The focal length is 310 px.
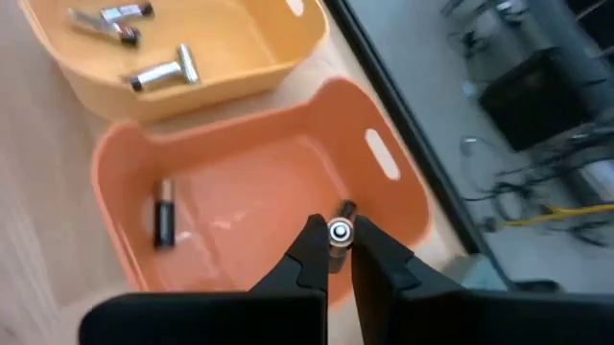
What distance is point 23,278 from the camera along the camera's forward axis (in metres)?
0.180

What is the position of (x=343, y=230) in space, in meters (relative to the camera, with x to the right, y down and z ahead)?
(0.011, 0.017, 0.095)

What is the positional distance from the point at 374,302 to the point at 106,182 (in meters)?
0.150

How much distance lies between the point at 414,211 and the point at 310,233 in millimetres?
172

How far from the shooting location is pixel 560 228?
84.41 inches

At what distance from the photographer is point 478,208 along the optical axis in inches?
71.44

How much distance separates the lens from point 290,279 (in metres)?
0.063

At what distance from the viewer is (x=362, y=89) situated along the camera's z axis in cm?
25.1

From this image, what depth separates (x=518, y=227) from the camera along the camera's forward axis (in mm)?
1928

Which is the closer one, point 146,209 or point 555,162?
point 146,209

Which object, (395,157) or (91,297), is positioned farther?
(395,157)

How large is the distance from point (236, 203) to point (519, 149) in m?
2.519

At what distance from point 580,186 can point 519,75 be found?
4.009 feet

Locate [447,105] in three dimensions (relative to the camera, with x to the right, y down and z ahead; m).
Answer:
(0.885, -0.433, 1.968)

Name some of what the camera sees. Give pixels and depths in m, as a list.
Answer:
- yellow bin (173, 43): 0.275 m
- single battery (340, 231): 0.095 m
- orange bin (259, 192): 0.263 m

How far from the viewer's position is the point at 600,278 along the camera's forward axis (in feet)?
6.975

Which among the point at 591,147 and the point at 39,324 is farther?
the point at 591,147

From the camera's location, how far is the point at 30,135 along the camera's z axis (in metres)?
0.207
